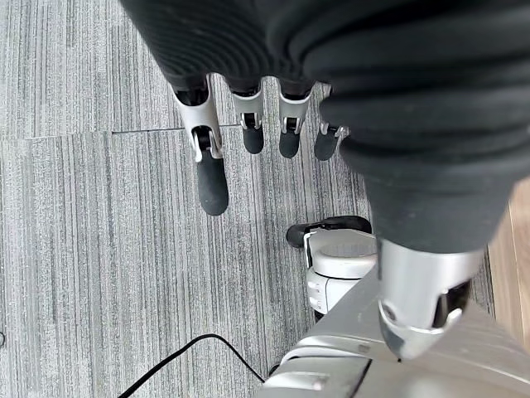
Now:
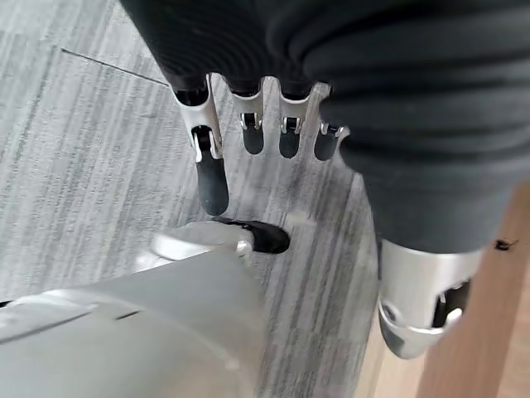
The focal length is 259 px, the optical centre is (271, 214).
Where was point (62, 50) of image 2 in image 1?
[112, 133]
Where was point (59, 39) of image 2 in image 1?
[106, 125]
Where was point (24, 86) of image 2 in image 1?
[94, 175]
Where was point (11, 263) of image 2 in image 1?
[137, 327]
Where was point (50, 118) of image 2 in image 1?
[124, 194]
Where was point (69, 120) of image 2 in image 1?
[140, 189]
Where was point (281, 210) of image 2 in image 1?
[348, 198]
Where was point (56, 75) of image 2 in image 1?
[116, 155]
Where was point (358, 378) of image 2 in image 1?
hidden
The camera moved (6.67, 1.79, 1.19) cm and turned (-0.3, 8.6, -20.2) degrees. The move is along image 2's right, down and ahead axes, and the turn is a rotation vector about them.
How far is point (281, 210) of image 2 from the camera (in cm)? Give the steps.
In image 1: (348, 198)
Lens distortion: small
Corrected for the turn = (348, 198) rotated by (0.3, -8.6, 20.2) degrees = (309, 217)
Disparity in x = 309 - 281 = 28 px
Pixels from centre = 309 - 271 = 38 px
Depth = (focal length * move right - pixels from centre * move ahead) / disparity = (259 * 6.67 - 38 * 1.19) / 28 = (1727.53 - 45.22) / 28 = 1682.31 / 28 = 60.1 cm
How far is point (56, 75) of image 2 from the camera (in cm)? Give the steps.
In image 1: (116, 155)
Lens distortion: small
Corrected for the turn = (116, 155) rotated by (0.3, -8.6, 20.2) degrees = (93, 85)
Disparity in x = 93 - 56 = 37 px
Pixels from centre = 93 - 271 = -178 px
Depth = (focal length * move right - pixels from centre * move ahead) / disparity = (259 * 6.67 - (-178) * 1.19) / 37 = (1727.53 - (-211.82)) / 37 = 1939.35 / 37 = 52.4 cm
